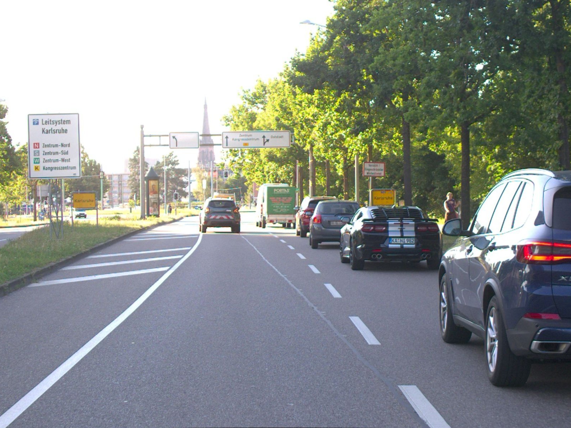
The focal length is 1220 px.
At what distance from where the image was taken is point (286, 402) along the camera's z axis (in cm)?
908

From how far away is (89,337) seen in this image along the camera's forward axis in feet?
43.0

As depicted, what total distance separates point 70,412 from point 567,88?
18.4 m

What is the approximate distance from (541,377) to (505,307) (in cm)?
85

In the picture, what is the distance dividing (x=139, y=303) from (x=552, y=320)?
9652 mm

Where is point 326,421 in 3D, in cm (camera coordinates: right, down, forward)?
(28, 141, 836)

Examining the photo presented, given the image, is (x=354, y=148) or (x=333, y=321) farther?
(x=354, y=148)

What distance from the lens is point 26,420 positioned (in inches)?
327

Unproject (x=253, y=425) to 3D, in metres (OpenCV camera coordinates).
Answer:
(-0.22, 1.40, 8.15)

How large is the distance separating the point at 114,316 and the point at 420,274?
9.72 m

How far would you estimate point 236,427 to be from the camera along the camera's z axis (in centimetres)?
808

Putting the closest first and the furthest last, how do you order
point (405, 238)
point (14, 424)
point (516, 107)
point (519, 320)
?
point (14, 424) < point (519, 320) < point (405, 238) < point (516, 107)

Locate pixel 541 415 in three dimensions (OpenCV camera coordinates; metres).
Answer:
(1.80, 1.41, 8.64)

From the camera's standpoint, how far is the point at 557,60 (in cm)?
2712

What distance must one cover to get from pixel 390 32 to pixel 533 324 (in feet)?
115

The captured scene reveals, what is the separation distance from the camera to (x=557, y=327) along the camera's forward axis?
335 inches

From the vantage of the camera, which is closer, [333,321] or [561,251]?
[561,251]

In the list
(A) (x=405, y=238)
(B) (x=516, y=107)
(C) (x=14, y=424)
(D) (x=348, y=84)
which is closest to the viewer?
(C) (x=14, y=424)

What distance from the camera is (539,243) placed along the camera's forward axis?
29.4 feet

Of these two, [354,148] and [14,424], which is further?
[354,148]

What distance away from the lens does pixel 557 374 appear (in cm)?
898

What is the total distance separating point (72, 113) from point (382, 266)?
14559 mm

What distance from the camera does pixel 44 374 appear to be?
10.4 meters
